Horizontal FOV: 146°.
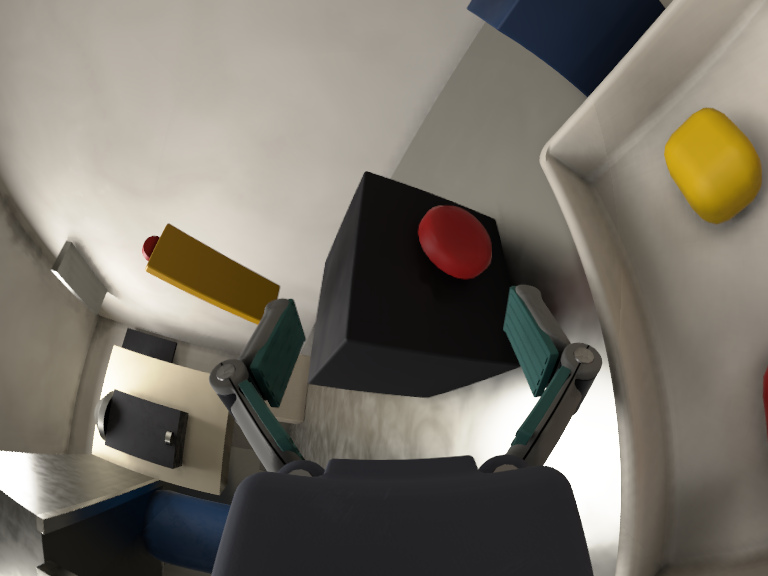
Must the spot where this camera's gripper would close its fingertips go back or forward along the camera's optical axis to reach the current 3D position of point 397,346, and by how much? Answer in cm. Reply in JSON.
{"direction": "forward", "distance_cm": 3.0}

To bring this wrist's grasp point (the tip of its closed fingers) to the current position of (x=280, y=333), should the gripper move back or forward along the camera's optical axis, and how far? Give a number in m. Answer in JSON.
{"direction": "back", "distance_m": 0.020}

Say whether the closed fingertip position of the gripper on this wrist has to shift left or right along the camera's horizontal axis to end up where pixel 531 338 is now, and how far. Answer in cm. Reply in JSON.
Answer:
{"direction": "right", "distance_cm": 4.7}

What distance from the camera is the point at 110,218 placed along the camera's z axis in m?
0.818

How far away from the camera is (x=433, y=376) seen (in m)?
0.218

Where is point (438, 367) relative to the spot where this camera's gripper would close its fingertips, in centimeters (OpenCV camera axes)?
(2.8, 4.2, 6.0)

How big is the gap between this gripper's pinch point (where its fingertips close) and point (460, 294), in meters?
0.080

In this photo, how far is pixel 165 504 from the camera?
3.339ft

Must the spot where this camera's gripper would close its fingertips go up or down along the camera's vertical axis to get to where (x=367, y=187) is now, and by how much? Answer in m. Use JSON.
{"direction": "up", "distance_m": 0.087}

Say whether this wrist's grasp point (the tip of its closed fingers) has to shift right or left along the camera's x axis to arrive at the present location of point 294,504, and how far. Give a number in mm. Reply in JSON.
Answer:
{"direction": "left", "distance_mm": 25}

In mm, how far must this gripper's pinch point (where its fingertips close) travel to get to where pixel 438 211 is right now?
79

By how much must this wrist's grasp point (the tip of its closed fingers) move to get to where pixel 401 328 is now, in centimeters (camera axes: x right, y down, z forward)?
(0.2, 1.2, 3.6)

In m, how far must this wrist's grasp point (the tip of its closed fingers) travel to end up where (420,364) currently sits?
0.067

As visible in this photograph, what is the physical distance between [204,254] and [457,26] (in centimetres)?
54.8

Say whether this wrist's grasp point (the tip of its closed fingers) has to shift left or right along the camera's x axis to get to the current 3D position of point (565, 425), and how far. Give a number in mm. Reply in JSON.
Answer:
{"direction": "right", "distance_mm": 47}

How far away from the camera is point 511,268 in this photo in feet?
0.763

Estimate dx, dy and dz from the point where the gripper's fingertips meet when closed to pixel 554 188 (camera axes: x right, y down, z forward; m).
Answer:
(0.082, -0.065, 0.001)

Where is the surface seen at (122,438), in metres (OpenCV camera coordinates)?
(-1.424, 0.820, 1.054)

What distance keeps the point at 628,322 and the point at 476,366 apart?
110mm

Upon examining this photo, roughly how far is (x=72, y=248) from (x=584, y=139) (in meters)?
1.896
